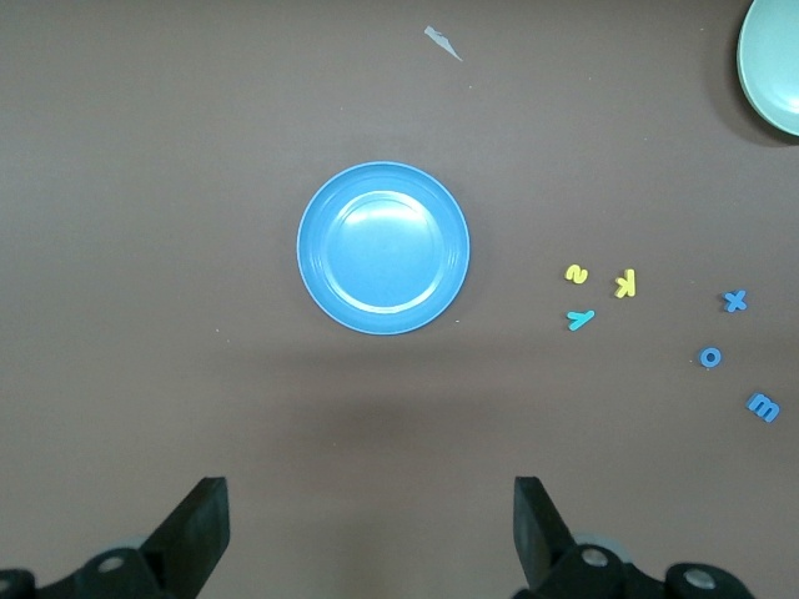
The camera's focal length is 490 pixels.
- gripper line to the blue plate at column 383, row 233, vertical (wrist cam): up: 0.11 meters
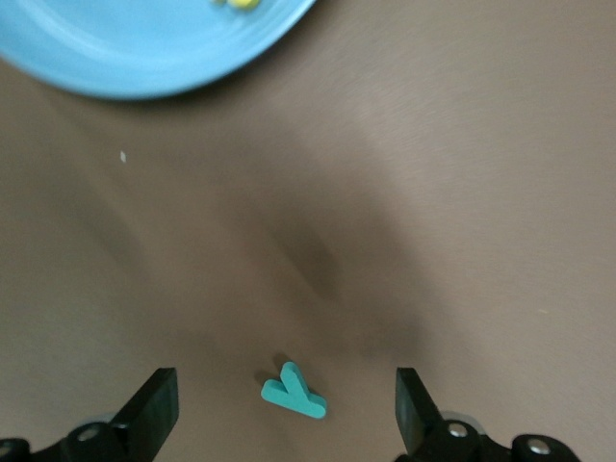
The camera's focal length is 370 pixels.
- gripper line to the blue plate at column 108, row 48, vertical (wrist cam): up: 0.14 meters
